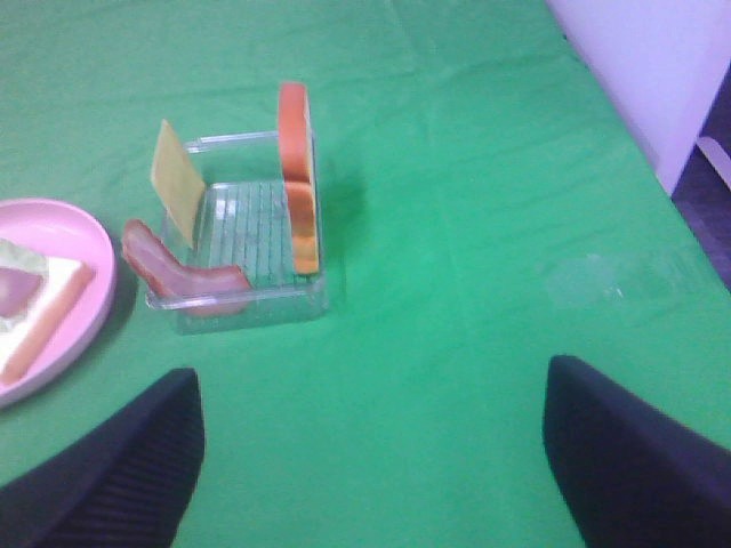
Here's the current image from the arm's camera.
pixel (470, 135) distance from viewpoint	0.599 m
spatial distance pixel (226, 208) to pixel (600, 266)	0.339 m
pixel (154, 219) → pixel (470, 135) length	0.327 m
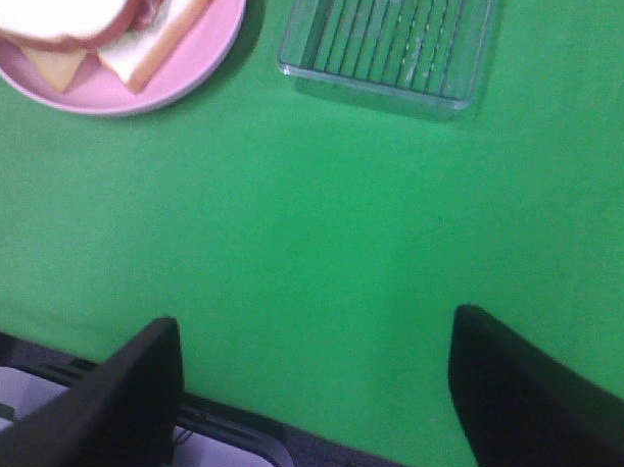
pixel (274, 41) distance from viewpoint	0.393 m
spatial distance pixel (498, 230) to pixel (333, 453)	0.191 m
pixel (596, 399) → pixel (274, 41) length	0.366 m
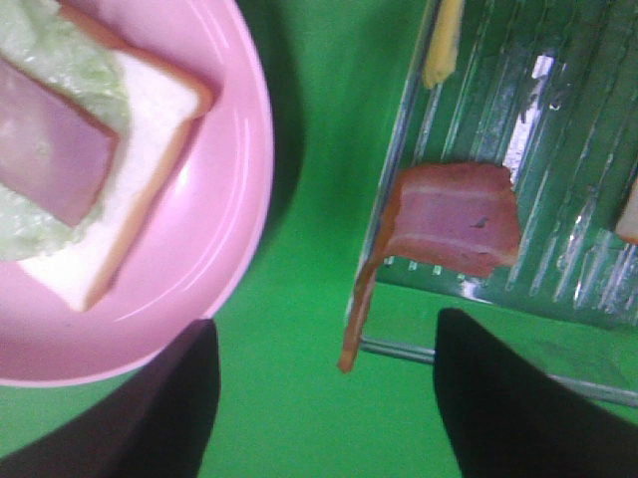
pixel (503, 423) distance from viewpoint	0.083 m
spatial distance pixel (618, 173) to pixel (530, 370)	0.158 m
pixel (503, 423) → pixel (46, 146) length	0.172 m
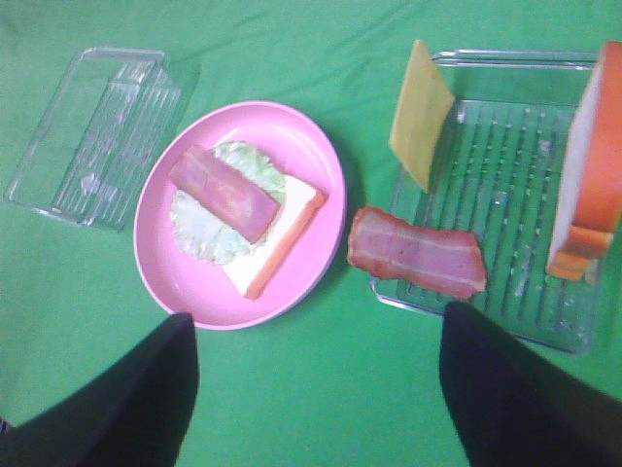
pixel (547, 411) distance from viewpoint	0.073 m
spatial distance pixel (547, 411) to pixel (570, 392)	0.008 m
pixel (452, 434) → pixel (604, 76) length	0.238 m
